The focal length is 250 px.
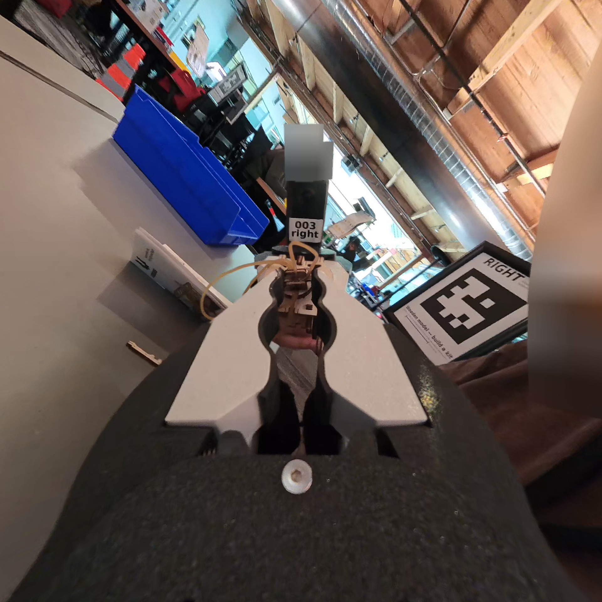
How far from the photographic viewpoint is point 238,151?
3914 mm

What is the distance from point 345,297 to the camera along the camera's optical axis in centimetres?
11.2

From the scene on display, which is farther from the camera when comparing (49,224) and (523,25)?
(523,25)

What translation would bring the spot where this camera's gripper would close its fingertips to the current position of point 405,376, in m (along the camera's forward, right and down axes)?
(-0.077, 0.031, 0.037)

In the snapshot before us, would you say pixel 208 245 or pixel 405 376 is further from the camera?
pixel 208 245

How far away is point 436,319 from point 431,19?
4449 mm

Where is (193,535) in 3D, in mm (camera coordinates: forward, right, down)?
(42, -18, 39)

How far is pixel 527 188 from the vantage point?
3.40 meters

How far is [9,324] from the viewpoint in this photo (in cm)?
16.0

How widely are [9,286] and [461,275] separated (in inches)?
29.59

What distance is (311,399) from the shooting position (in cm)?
31.7

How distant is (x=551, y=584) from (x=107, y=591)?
0.226 ft

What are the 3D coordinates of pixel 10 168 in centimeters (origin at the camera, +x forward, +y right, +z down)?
(24.1, -27.7, -12.6)

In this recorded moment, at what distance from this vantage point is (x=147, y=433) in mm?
60

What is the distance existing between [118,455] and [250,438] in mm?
32

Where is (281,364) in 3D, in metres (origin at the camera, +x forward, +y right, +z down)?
(1.758, -0.139, 0.440)

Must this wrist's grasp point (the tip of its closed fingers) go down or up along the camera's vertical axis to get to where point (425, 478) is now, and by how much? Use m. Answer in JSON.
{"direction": "down", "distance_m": 0.049}

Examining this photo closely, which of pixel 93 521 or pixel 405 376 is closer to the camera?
pixel 93 521

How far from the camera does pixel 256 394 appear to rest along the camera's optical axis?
69 millimetres

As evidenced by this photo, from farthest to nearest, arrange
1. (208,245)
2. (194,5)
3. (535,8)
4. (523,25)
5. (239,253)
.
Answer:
(194,5)
(523,25)
(535,8)
(239,253)
(208,245)

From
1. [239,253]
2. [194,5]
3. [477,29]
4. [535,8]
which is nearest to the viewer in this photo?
[239,253]

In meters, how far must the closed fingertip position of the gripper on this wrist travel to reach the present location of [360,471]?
0.11

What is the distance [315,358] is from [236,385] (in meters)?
2.44

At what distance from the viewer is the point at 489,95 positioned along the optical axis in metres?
3.09

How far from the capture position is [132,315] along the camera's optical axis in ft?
0.79

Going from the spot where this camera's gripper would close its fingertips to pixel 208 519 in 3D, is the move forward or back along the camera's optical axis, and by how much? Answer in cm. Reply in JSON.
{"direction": "back", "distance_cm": 10.9}

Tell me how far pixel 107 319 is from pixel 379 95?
15.330 ft
